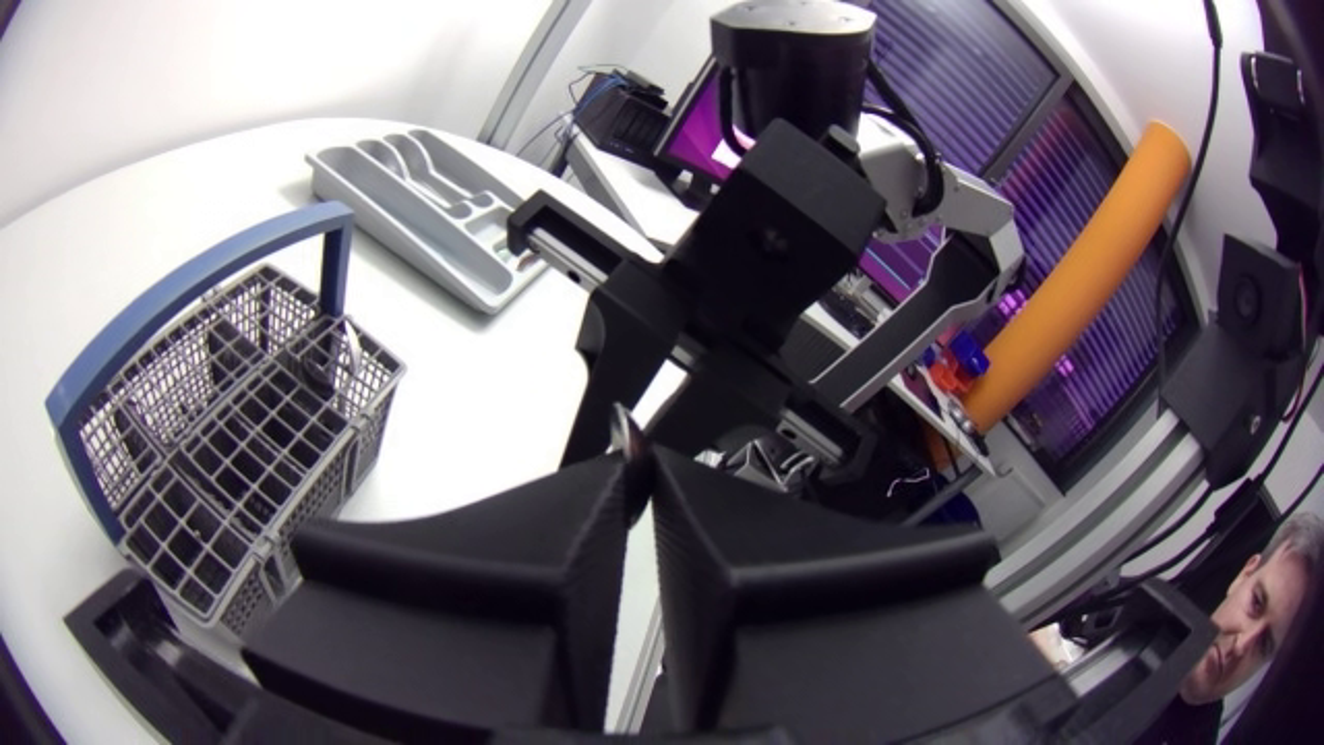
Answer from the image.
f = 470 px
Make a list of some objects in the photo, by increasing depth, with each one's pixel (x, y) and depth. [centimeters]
1. gray cutlery tray: [414, 193], 56.1 cm
2. computer monitor: [694, 143], 128.0 cm

